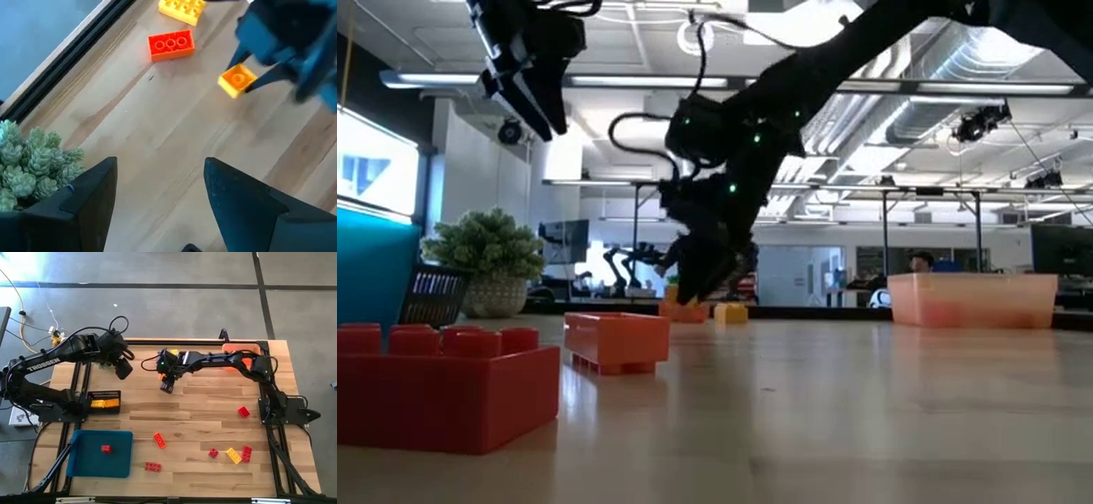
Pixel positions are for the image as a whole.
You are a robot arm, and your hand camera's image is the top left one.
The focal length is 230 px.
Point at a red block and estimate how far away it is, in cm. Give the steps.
Location: (171, 44)
Edge pixels: (149, 49), (193, 41)
Apparent size = sqrt((193 - 149)^2 + (49 - 41)^2) = 45 px
Real size: about 6.6 cm
Distance = focal length * real size / apparent size = 230 * 6.6 / 45 = 33.7 cm
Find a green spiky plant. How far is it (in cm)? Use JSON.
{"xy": [8, 166], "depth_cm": 21.4}
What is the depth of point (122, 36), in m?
0.365
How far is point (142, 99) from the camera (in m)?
0.344
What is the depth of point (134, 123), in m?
0.338
